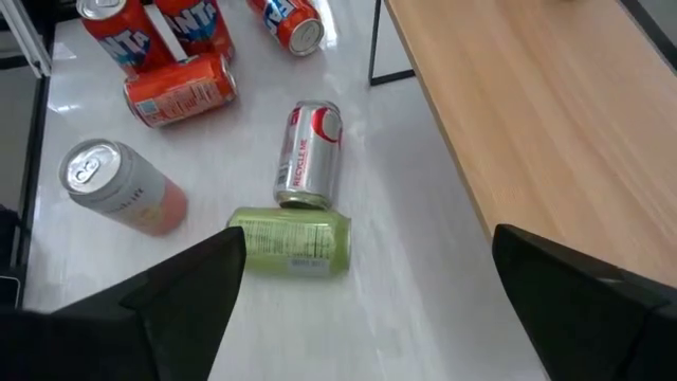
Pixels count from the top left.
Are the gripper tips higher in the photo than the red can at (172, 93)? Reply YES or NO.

NO

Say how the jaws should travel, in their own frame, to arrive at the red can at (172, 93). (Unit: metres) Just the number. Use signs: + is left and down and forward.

(+0.203, -0.022, +0.316)

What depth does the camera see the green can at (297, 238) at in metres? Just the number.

0.321

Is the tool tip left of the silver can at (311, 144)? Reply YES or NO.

NO

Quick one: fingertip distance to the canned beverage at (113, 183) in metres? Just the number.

0.272

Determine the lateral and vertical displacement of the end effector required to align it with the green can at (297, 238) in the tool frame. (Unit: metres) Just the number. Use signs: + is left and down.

(+0.048, +0.099)

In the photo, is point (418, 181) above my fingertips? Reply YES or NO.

YES

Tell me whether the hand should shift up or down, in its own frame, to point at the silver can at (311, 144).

down

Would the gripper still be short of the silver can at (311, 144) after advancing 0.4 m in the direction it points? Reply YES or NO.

NO

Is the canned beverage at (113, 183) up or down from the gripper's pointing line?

down

